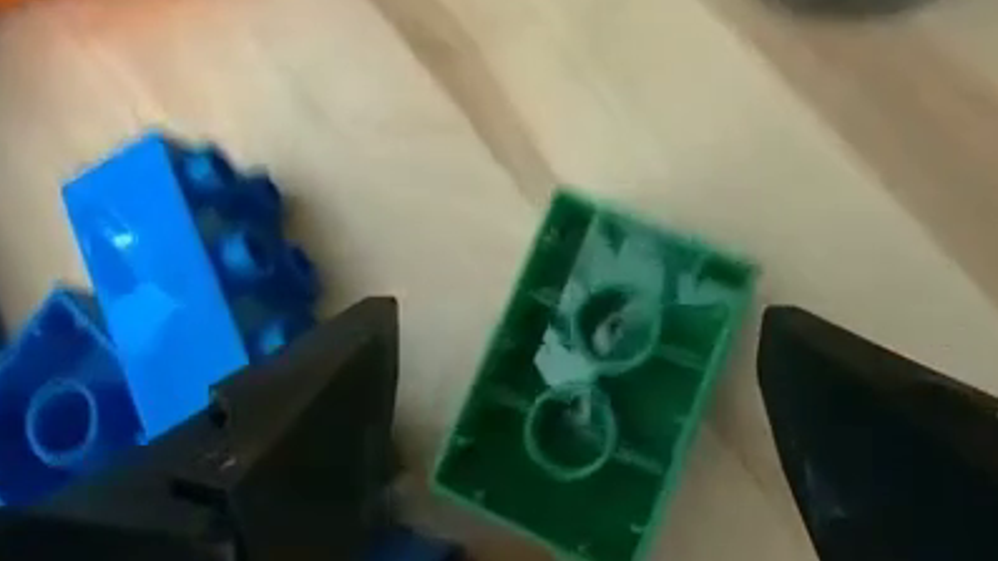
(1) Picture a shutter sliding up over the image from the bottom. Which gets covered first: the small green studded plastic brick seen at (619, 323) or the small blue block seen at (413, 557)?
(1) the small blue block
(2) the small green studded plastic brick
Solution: 1
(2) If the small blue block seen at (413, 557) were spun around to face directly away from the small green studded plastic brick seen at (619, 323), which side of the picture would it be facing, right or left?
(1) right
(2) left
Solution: 2
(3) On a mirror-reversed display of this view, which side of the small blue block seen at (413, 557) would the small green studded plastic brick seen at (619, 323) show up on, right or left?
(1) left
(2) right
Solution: 1
